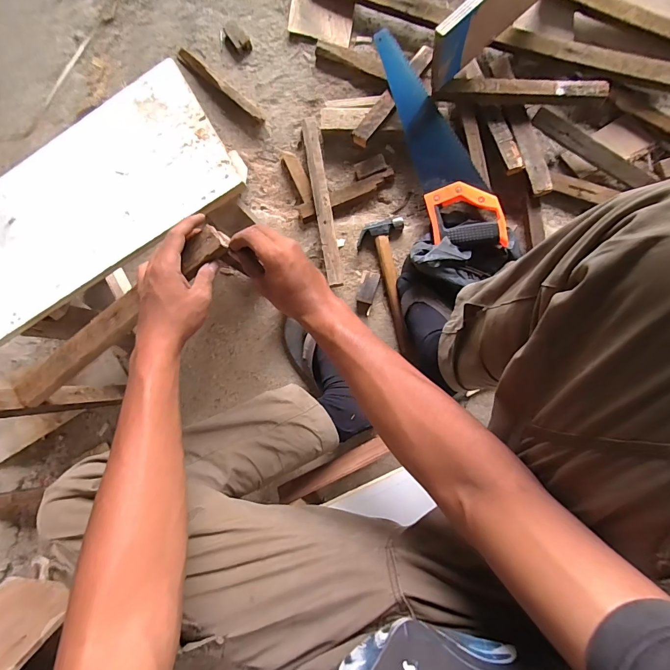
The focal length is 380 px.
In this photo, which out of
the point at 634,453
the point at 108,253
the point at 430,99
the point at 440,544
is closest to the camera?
the point at 634,453

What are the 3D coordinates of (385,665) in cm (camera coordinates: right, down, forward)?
(3.4, 22.5, 25.5)

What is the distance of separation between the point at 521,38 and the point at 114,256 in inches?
30.89

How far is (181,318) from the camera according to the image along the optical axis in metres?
0.391

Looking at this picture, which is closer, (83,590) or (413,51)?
(83,590)

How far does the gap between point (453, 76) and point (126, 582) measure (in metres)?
0.811

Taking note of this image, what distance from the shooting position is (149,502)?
0.989ft

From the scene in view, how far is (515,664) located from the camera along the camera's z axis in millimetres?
258

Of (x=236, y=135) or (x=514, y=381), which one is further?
(x=236, y=135)

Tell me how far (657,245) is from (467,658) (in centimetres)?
29.1

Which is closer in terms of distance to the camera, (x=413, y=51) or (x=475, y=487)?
(x=475, y=487)

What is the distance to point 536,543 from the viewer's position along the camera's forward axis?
236 mm

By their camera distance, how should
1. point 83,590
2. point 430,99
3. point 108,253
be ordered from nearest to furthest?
1. point 83,590
2. point 108,253
3. point 430,99

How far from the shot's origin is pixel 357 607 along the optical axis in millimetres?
357

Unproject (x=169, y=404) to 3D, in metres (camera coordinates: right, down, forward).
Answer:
(-0.159, 0.067, 0.361)

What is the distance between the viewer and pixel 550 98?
618 mm

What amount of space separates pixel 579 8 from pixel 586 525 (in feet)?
2.719

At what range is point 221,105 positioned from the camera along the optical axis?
0.769 m

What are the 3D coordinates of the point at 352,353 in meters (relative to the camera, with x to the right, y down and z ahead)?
(0.018, 0.019, 0.380)

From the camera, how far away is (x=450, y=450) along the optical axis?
305 millimetres

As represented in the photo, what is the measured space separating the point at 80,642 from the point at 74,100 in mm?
994

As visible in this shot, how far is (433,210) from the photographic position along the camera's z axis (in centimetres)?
66.4

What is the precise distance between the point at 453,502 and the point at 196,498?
30.5cm
